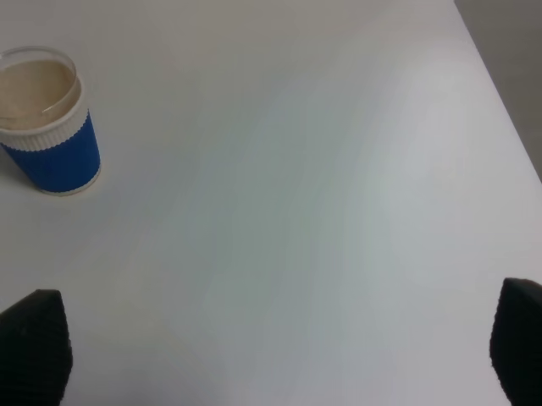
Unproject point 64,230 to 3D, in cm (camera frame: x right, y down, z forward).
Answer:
(-15.7, 1.9, 39.6)

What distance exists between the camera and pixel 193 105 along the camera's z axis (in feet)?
1.596

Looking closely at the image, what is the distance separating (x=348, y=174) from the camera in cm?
43.7

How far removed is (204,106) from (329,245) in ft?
0.627

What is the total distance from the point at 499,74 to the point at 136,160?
614 millimetres

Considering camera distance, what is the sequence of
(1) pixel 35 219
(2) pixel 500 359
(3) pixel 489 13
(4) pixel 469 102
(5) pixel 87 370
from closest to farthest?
(2) pixel 500 359
(5) pixel 87 370
(1) pixel 35 219
(4) pixel 469 102
(3) pixel 489 13

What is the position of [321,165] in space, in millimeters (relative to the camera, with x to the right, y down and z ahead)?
(45, -36, 443)

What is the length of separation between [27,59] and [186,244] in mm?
171

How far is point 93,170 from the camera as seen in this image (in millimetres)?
415

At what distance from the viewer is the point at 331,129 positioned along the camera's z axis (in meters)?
0.470

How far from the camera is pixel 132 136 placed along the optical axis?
45.9 centimetres

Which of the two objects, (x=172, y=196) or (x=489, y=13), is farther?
(x=489, y=13)

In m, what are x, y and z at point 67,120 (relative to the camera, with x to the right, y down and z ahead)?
(-0.138, -0.059, 0.351)

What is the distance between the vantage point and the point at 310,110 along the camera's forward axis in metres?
0.486

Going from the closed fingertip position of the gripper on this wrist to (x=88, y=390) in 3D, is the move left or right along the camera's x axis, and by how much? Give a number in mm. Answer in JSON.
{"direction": "left", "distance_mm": 117}

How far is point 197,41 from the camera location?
0.549m

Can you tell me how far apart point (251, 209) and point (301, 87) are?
0.526ft

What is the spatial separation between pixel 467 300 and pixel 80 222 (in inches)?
11.62

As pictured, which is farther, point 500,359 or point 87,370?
point 87,370

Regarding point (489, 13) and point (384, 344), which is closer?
point (384, 344)

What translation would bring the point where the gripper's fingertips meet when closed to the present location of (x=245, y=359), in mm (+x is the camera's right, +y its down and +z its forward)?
(-20, 69, 216)

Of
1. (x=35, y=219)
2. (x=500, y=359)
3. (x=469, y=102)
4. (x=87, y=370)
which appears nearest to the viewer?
(x=500, y=359)

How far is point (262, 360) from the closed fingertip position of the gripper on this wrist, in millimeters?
227

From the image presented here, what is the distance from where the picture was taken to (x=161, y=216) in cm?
40.5

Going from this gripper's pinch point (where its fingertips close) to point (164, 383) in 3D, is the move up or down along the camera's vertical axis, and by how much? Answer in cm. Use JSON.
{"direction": "down", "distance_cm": 8.1}

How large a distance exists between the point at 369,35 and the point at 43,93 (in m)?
0.349

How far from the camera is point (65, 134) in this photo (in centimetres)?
36.0
